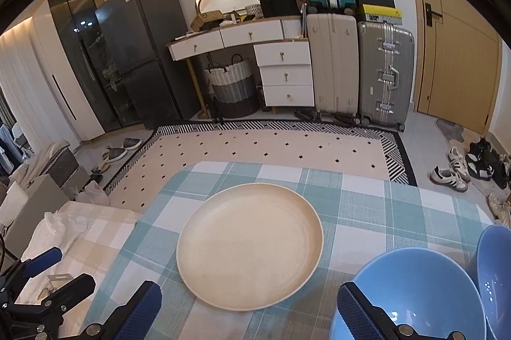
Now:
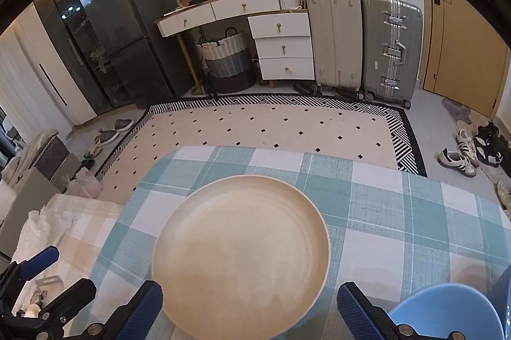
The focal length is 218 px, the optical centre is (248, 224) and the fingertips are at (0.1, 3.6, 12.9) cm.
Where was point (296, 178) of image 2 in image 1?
[296, 187]
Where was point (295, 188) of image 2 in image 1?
[296, 193]
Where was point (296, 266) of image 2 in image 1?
[296, 252]
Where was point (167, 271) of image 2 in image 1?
[188, 258]
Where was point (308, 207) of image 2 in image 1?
[307, 208]
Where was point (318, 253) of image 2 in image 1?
[314, 242]
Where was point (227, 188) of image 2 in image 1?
[239, 194]
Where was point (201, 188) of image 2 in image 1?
[217, 193]
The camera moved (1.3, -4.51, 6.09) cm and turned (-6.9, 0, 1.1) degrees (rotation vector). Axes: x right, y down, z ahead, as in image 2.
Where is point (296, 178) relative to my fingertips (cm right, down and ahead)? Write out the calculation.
In image 1: (296, 187)
Lens distortion: small
With the camera's turn undone = (296, 187) rotated by (6.9, 0, -1.1) degrees = (296, 158)
Shift in y = 158 - 178 = -20 px
Pixels from centre = 158 - 224 = -66 px
Depth = (focal length × move down - pixels from centre × move ahead) / shift = (218 × (-4.51) - (-66) × 6.09) / (-20) = (-983.18 - (-401.94)) / (-20) = -581.24 / (-20) = 29.1 cm
Right of the camera ≈ 6.6 cm
Down from the camera ≈ -6.3 cm
From the fingertips = (right, down, depth) - fingertips = (6.6, -6.3, 29.1) - (0.1, 3.6, 12.9) = (6.5, -9.9, 16.2) cm
Between the fingers? no
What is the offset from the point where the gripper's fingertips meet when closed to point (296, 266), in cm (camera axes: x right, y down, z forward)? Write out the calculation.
In image 1: (296, 252)
Lens distortion: small
With the camera's turn undone = (296, 252) rotated by (6.9, 0, -1.1) degrees = (296, 225)
Shift in y = 225 - 266 = -41 px
Pixels from centre = 225 - 224 = 1 px
Depth = (focal length × move down - pixels from centre × move ahead) / shift = (218 × (-4.51) - 1 × 6.09) / (-41) = (-983.18 - 6.09) / (-41) = -989.27 / (-41) = 24.1 cm
Right of the camera ≈ 5.5 cm
Down from the camera ≈ 4.8 cm
From the fingertips = (right, down, depth) - fingertips = (5.5, 4.8, 24.1) - (0.1, 3.6, 12.9) = (5.4, 1.2, 11.2) cm
Between the fingers? no
